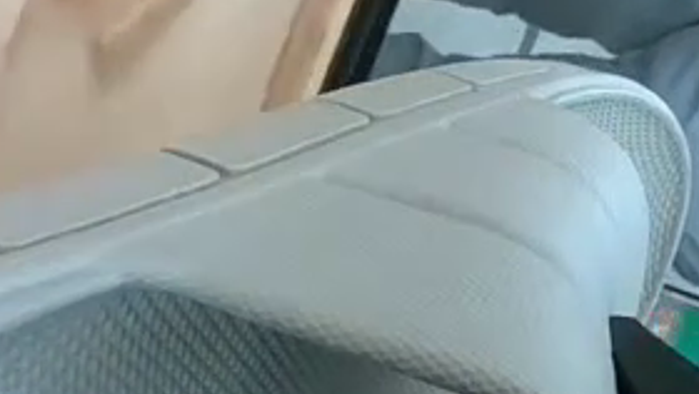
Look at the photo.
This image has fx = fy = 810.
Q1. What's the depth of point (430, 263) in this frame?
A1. That's 84mm.

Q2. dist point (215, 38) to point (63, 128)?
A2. Around 47mm.

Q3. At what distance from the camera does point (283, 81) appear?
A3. It's about 253mm away.

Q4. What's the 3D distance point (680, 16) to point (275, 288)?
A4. Straight line: 698mm.

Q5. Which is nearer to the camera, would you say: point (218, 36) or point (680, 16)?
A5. Should be point (218, 36).

